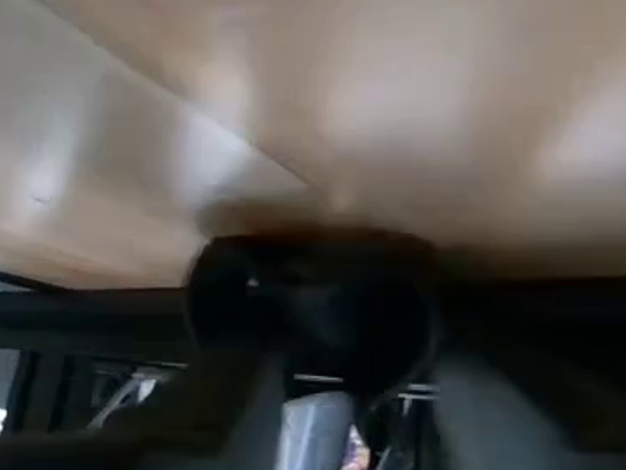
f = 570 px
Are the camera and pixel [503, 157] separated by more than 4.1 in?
no
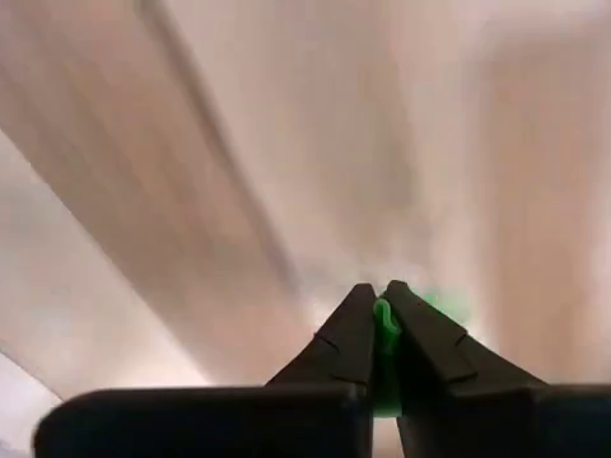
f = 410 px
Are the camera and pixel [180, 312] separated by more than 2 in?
yes
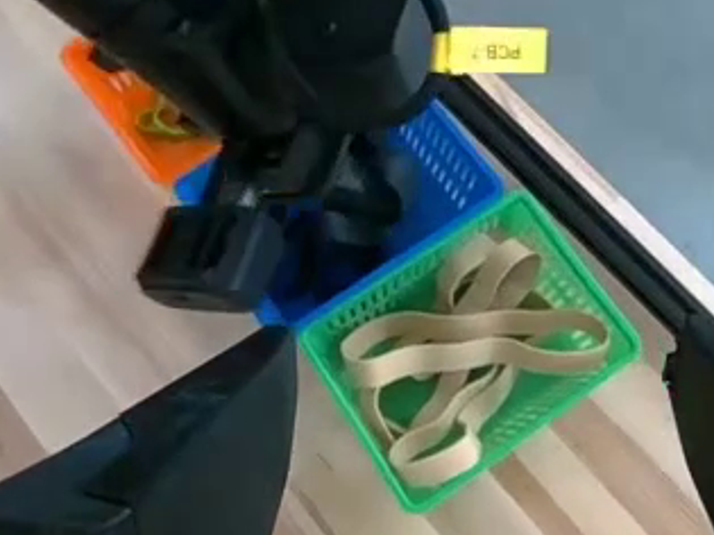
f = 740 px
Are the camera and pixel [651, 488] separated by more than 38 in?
no
